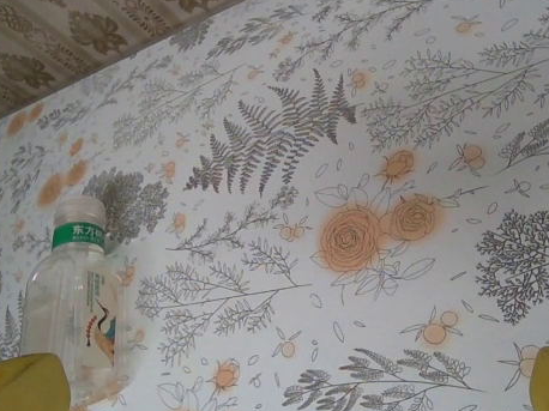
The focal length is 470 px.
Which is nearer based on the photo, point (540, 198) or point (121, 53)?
point (540, 198)

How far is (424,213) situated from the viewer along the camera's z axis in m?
0.273

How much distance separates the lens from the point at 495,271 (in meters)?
0.239

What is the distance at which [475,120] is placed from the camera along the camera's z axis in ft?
0.910

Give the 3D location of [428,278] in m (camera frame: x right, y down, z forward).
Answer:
(0.086, 0.041, 0.257)

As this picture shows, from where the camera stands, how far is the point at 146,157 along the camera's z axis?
0.444 m

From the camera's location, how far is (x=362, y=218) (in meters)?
0.294

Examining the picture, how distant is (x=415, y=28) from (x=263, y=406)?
275 mm

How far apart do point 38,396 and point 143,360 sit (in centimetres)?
27.7

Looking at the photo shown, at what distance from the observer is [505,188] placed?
0.827ft

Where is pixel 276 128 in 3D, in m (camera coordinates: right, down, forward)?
(0.002, -0.060, 0.366)

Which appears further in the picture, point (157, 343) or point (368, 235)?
point (157, 343)

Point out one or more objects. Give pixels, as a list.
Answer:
- green neck band (79, 234)

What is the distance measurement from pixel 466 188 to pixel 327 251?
0.303ft

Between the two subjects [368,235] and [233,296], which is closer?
[368,235]

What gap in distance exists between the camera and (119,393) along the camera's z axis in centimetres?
34.7

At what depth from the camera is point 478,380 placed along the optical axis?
0.225 meters

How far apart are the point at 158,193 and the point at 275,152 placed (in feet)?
0.393
